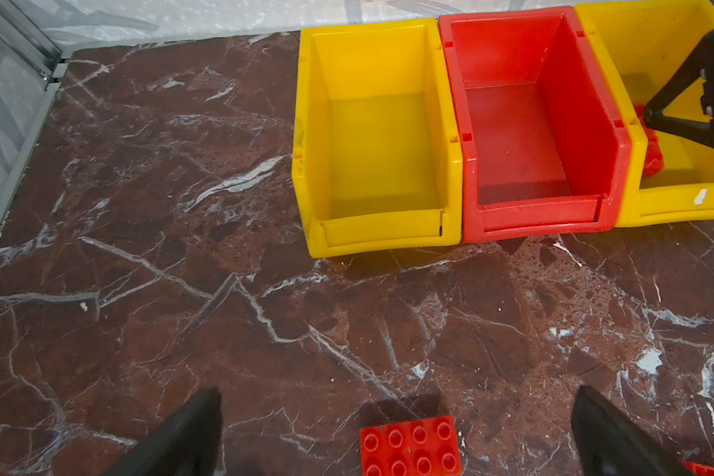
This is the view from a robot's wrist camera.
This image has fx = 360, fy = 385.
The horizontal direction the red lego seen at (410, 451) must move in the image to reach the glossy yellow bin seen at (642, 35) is right.
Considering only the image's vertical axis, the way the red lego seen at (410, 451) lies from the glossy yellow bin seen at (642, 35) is down.
